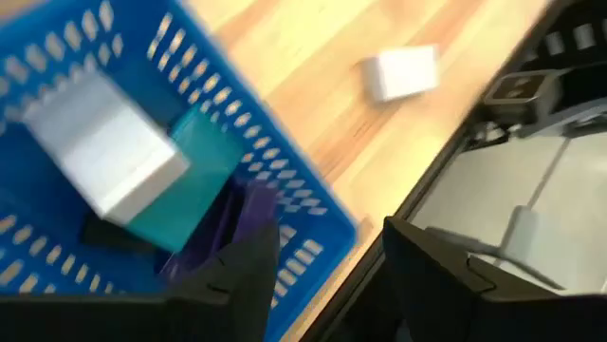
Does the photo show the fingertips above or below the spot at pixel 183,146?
below
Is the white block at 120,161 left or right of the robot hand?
left
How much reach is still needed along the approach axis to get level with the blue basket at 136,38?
2.3 inches
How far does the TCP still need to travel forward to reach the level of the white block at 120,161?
0.5 inches
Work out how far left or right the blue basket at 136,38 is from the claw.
left by 3.5 inches
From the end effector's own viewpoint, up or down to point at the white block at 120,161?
up
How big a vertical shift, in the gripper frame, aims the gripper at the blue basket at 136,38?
up by 2.6 inches
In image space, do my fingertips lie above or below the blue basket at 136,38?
below
